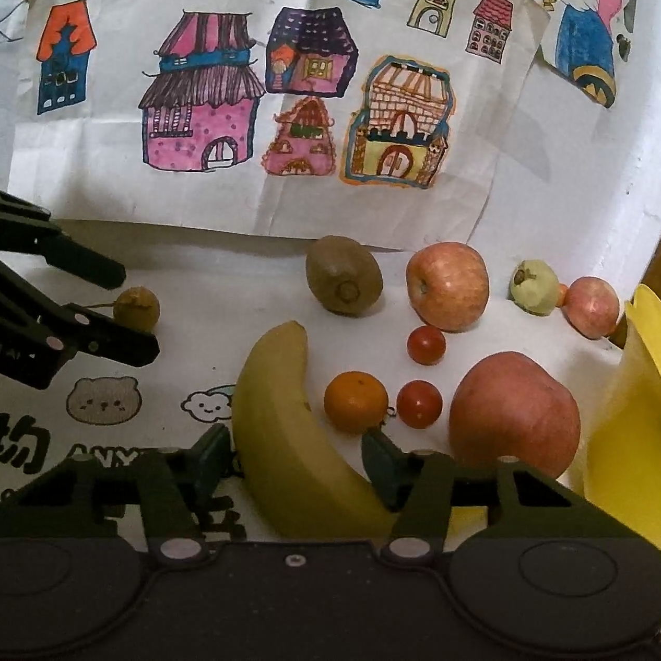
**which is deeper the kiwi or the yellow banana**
The kiwi.

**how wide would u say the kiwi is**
~1.9 in.

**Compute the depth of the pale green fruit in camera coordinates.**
~12.8 in.

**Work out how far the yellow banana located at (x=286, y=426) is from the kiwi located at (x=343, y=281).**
~5.2 in.

